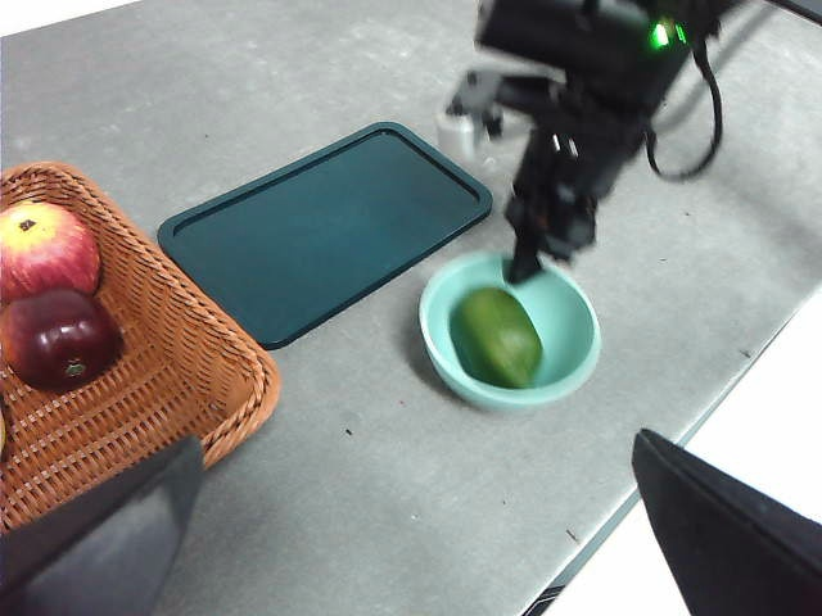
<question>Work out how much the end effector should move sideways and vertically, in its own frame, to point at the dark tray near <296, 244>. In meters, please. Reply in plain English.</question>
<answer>Aligning the claw with the dark tray near <296, 244> in the gripper's own frame takes 0.107 m to the left and 0.051 m down.</answer>
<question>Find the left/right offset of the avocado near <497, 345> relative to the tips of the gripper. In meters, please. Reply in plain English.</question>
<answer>The horizontal offset in the image from the tool tip to the avocado near <497, 345> is 0.052 m to the right.</answer>
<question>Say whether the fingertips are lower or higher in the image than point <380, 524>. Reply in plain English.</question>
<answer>In the image, the fingertips appear higher than point <380, 524>.</answer>
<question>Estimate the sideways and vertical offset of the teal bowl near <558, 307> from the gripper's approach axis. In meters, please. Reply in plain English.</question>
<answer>To line the gripper up with the teal bowl near <558, 307> in its own frame, it should move 0.099 m to the right and 0.077 m down.</answer>
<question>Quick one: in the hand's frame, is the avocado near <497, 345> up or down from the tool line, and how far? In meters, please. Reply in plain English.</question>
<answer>The gripper's vertical error to the avocado near <497, 345>, expressed in its own frame, is 0.093 m down.</answer>
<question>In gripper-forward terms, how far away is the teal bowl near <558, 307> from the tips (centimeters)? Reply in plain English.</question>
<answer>Ignoring sideways offset, the teal bowl near <558, 307> is ahead of the fingertips along the tool axis by 29.4 cm.</answer>
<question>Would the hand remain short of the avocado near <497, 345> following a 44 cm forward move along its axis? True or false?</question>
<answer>False.</answer>
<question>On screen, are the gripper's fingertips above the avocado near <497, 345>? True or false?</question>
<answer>False.</answer>
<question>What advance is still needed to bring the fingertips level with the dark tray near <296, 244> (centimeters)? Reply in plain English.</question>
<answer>The dark tray near <296, 244> lies ahead of the gripper tips, along the gripper axis, by 37.7 cm.</answer>
